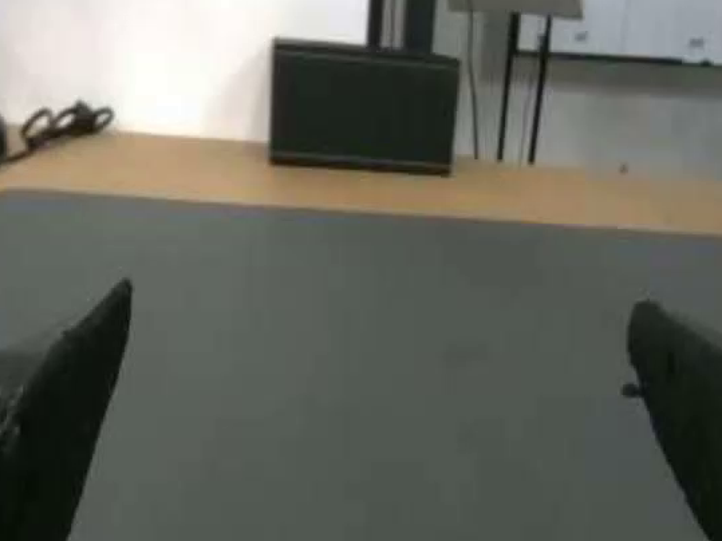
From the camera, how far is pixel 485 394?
0.31m

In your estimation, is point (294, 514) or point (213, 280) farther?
point (213, 280)

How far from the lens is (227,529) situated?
21.4 centimetres

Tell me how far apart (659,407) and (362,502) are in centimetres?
13.6

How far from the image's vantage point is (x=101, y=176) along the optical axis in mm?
624

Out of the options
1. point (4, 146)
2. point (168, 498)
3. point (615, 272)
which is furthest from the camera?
point (4, 146)

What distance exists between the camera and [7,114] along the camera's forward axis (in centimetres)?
79.8

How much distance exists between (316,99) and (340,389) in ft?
1.44

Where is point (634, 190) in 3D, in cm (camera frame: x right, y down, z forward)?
(31.0, -6.7, 76.7)

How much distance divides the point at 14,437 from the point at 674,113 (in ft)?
11.88

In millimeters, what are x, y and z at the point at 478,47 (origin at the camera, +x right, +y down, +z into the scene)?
(525, -747, 3026)

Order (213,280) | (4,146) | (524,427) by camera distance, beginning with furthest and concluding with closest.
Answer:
(4,146) > (213,280) > (524,427)

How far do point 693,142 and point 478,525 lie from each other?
353.2 centimetres

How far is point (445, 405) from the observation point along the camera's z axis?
0.986ft

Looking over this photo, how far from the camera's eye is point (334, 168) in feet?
2.39

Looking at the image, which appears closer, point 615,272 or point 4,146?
point 615,272

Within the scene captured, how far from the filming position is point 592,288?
1.506 feet

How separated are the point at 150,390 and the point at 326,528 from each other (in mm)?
103

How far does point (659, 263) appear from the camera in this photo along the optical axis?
0.53 metres

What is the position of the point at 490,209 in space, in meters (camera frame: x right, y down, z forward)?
(0.123, -0.043, 0.634)

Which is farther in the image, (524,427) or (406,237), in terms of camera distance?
(406,237)

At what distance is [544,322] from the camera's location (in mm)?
397

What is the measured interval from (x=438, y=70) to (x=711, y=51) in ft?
9.27
